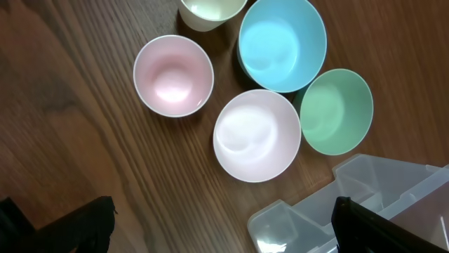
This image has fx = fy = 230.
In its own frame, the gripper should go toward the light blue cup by 83 mm right and 40 mm up.
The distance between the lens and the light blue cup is 324 mm.
